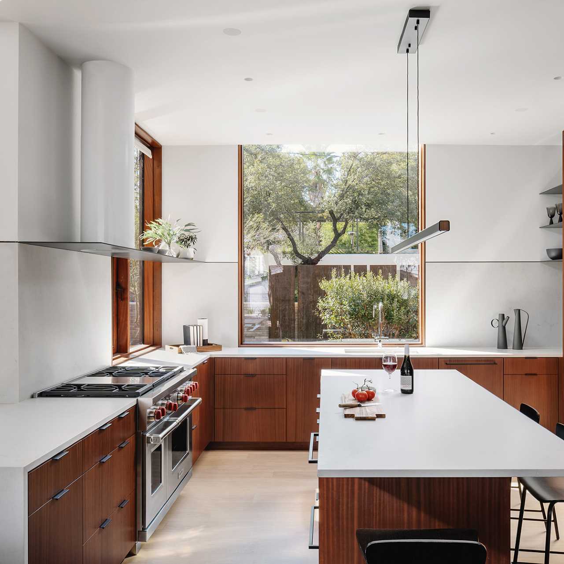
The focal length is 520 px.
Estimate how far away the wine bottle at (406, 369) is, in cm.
301.8
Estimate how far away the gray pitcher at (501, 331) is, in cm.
501.6
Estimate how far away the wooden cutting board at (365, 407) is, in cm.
249.8
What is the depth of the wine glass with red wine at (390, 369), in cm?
297.5
